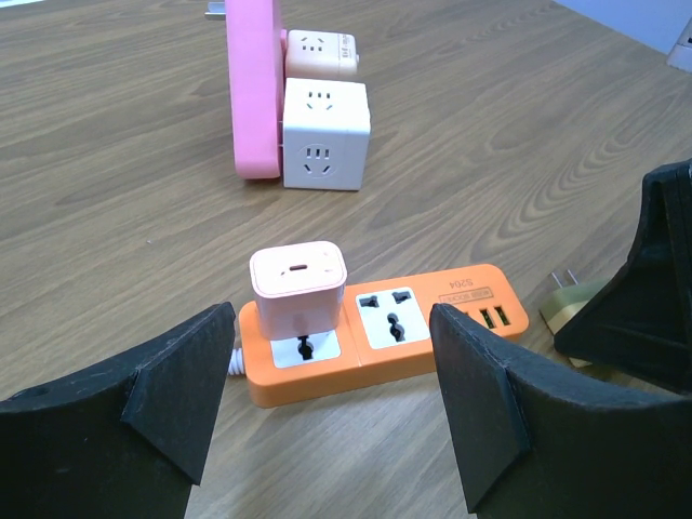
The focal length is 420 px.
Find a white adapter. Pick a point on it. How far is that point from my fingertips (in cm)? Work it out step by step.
Where the fingertips would meet: at (332, 312), depth ≈ 14.9 cm
White adapter: at (325, 112), depth ≈ 28.6 cm
Ahead = object depth - fingertip depth = 28.6 - 14.9 = 13.7 cm
Right of the fingertips ≈ -1.0 cm
Down from the fingertips ≈ -12.0 cm
Total distance = √(ahead² + right² + down²) = √(13.7² + (-1.0)² + (-12.0)²) = 18.2 cm
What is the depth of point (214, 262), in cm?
27.4
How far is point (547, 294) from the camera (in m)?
0.289
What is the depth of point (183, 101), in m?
0.372
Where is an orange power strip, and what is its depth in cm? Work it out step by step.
Position in the image: (479, 291)
Opposite edges: (376, 281), (392, 380)
Size in pixels = √((392 - 376)² + (380 - 281)²) = 100 px
True size ≈ 5.5 cm
Distance = focal length × true size / size in pixels = 420 × 5.5 / 100 = 23.1 cm
